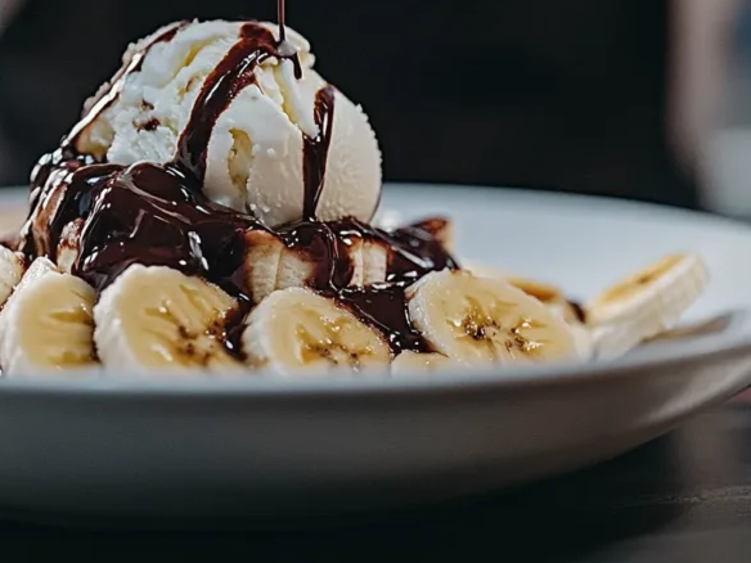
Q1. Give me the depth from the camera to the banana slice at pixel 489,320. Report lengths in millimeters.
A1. The distance from the camera to the banana slice at pixel 489,320 is 420 millimeters.

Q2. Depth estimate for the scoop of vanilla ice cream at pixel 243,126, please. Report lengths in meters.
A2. Measured from the camera, the scoop of vanilla ice cream at pixel 243,126 is 0.438 meters away.

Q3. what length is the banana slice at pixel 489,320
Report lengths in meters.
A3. Along its longest axis, the banana slice at pixel 489,320 measures 0.036 meters.

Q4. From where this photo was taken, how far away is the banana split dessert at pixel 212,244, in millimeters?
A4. The banana split dessert at pixel 212,244 is at a depth of 418 millimeters.

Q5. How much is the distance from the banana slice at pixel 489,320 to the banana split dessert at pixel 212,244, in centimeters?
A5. From the banana slice at pixel 489,320 to the banana split dessert at pixel 212,244 it is 5.5 centimeters.

